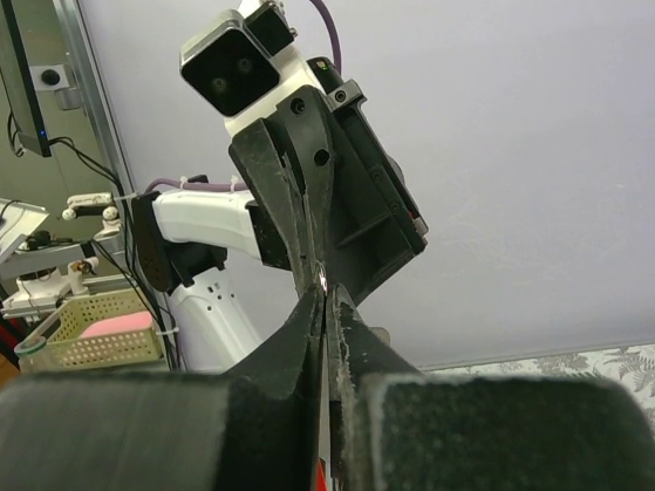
**Question:** Is the spot at pixel (270, 215) farther from the camera than the pale wall near (560, 125), or is it the other way around?
**Answer:** pale wall near (560, 125)

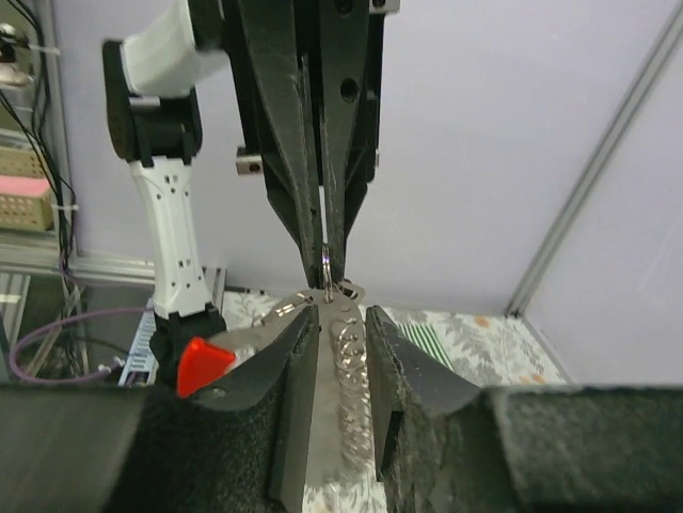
**Question:** Is the silvery key near (347, 357) farther from the camera than the spot at pixel (529, 230), or is it the other way around?
**Answer:** spot at pixel (529, 230)

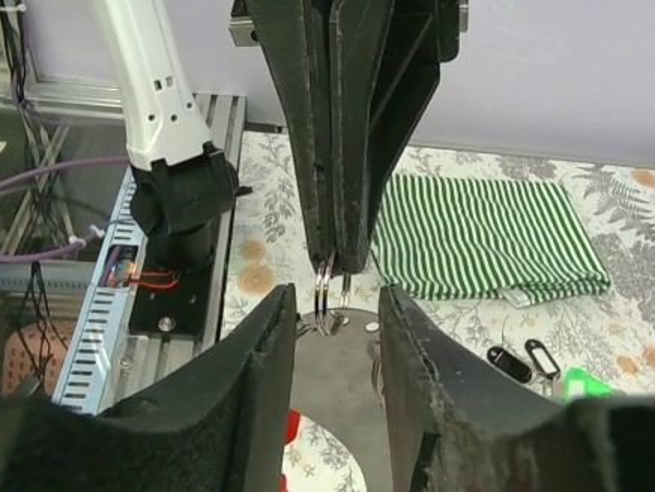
**Question:** Is the spot at pixel (401, 352) farther from the camera than the striped cloth near (487, 238), or is it the other way around?
**Answer:** striped cloth near (487, 238)

